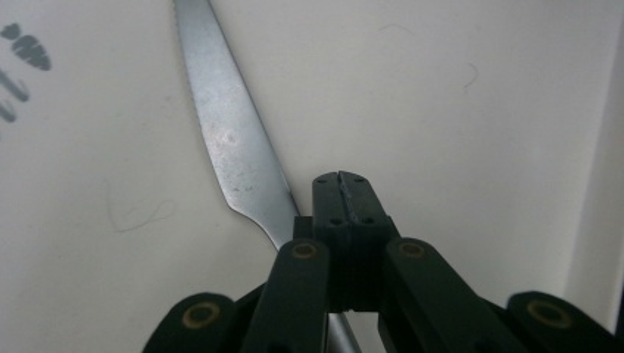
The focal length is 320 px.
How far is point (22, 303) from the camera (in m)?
0.096
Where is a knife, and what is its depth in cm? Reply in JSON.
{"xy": [243, 158], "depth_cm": 11.2}
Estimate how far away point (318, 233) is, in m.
0.076
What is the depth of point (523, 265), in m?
0.120
